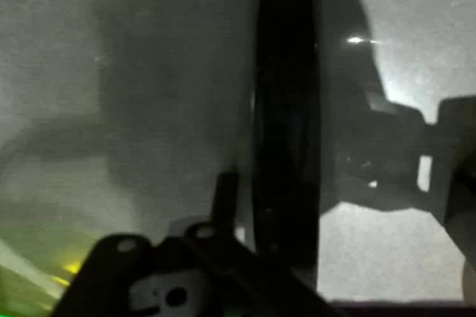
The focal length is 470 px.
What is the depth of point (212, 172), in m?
0.157
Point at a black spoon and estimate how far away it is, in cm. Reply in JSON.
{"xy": [286, 98], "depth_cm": 13.9}
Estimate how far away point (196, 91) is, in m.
0.148
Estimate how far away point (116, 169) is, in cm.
15.7
